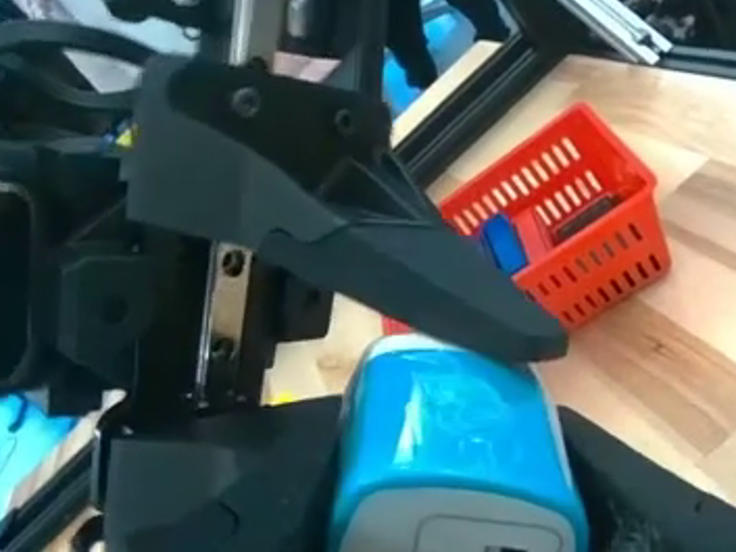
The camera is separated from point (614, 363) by 32 centimetres.
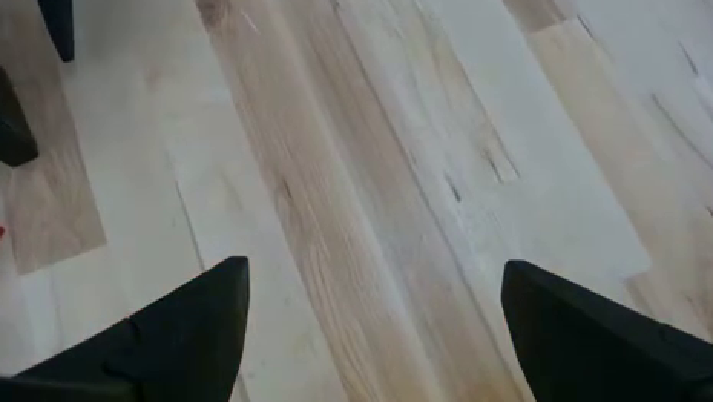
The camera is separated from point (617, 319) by 8 centimetres.
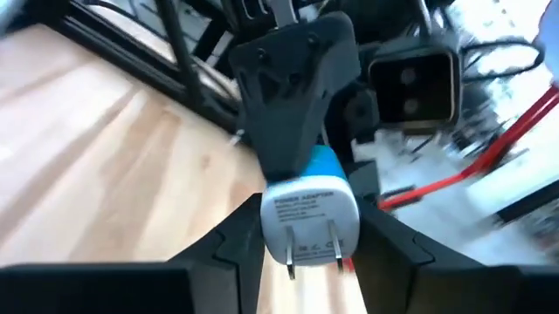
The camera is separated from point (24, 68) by 32 centimetres.
